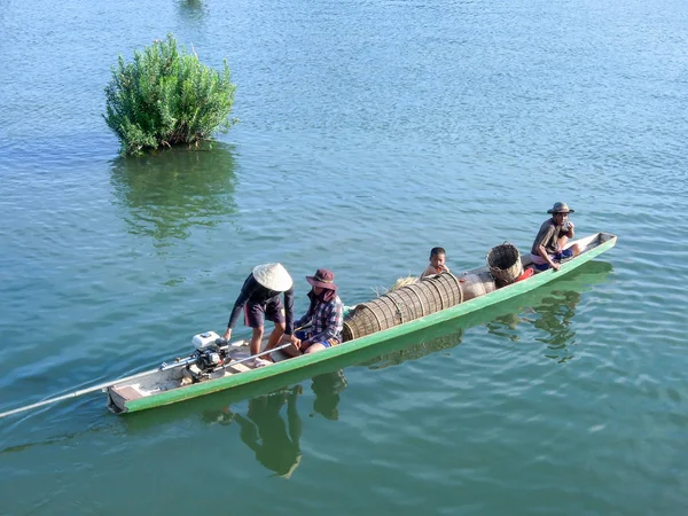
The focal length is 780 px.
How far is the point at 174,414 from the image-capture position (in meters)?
10.7

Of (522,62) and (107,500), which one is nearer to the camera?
(107,500)

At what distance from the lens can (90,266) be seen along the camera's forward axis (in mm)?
15273

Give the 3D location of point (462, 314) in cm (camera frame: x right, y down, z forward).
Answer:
(208, 100, 1366)

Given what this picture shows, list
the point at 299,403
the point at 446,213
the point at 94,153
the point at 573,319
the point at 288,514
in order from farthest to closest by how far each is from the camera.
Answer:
the point at 94,153, the point at 446,213, the point at 573,319, the point at 299,403, the point at 288,514

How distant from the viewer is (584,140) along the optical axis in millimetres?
23203

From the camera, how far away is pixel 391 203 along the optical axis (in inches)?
744

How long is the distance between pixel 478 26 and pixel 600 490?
31.1 m

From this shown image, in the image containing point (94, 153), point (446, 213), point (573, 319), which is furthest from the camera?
point (94, 153)

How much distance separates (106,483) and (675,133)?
67.5ft

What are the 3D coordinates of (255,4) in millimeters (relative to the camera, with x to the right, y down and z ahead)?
(-4961, -14180, 43438)

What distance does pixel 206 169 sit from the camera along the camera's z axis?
846 inches

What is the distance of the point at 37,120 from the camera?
24.7 m

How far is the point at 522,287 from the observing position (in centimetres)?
1440

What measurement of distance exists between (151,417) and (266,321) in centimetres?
333

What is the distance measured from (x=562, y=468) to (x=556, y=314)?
476cm

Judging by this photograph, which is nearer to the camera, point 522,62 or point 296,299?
point 296,299

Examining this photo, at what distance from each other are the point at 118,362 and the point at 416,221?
27.1 ft

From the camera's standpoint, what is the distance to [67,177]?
803 inches

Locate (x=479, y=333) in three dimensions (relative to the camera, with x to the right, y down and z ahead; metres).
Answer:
(2.33, 1.29, 13.37)

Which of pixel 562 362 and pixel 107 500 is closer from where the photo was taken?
pixel 107 500

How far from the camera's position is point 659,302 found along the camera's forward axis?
14.3 metres

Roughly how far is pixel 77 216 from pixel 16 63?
656 inches
